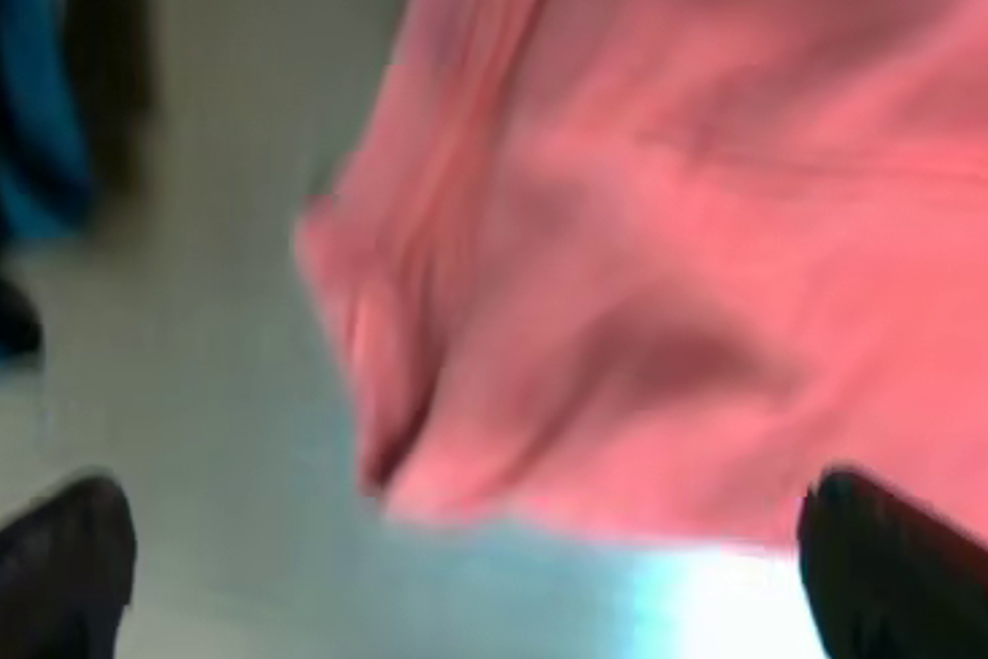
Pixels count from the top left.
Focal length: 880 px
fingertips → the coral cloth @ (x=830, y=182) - 4.5 inches
